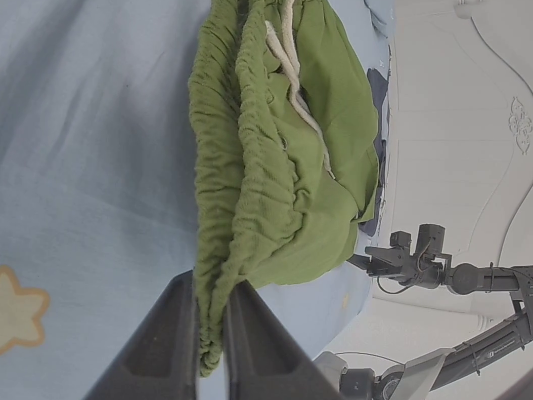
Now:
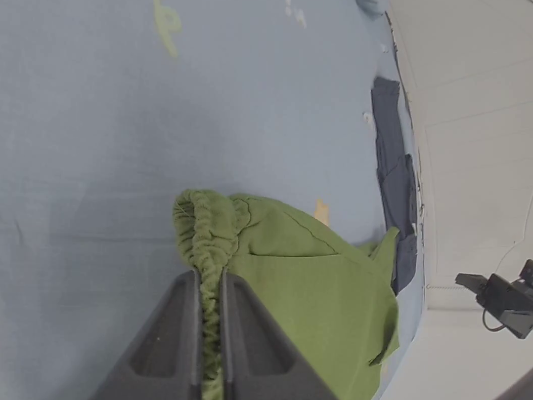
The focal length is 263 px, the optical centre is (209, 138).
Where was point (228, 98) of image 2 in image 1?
out of view
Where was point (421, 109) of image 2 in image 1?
[398, 126]
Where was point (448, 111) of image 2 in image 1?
[419, 132]
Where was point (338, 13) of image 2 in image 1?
[358, 10]
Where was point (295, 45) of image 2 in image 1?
out of view
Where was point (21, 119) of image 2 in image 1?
out of view
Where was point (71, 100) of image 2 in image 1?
out of view
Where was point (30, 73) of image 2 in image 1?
out of view
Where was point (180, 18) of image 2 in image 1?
out of view
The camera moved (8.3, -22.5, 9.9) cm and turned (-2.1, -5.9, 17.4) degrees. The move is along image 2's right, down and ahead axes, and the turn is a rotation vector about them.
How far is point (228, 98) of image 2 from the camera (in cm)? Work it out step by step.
Match in image 1: out of view, so can't triangulate
Depth ≈ 18.9 cm
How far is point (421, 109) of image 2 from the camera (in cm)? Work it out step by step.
Match in image 1: (398, 126)
Lens distortion: too large to triangulate
Depth ≈ 74.8 cm
